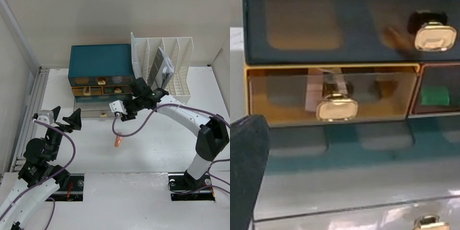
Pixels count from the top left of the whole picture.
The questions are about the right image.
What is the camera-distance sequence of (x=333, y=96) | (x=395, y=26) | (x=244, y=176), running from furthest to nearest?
(x=333, y=96) → (x=395, y=26) → (x=244, y=176)

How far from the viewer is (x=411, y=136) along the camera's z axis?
58.1cm

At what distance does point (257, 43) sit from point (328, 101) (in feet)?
0.272

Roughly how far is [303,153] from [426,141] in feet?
0.498

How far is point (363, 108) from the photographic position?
46.8 centimetres

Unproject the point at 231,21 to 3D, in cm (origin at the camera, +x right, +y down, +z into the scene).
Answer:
(-17.4, -14.6, 74.0)

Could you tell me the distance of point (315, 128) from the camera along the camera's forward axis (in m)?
0.575

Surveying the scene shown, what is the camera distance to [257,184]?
0.149 metres

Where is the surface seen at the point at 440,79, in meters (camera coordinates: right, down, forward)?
(0.098, -0.036, 0.465)

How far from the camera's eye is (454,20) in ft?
1.358

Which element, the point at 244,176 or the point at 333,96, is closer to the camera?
the point at 244,176

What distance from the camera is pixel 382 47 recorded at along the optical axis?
42.3 cm

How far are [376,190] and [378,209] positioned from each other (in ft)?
0.084

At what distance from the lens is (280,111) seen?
0.454 m

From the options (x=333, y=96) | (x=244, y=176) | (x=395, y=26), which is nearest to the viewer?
(x=244, y=176)

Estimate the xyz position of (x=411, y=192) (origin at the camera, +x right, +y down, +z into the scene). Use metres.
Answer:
(0.075, 0.087, 0.524)

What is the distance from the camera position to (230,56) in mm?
664

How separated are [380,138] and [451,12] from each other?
8.42 inches

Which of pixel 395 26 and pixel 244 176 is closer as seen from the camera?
pixel 244 176

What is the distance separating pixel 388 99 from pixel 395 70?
0.038 m

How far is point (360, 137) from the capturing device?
0.572 meters

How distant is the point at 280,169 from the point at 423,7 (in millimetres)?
245
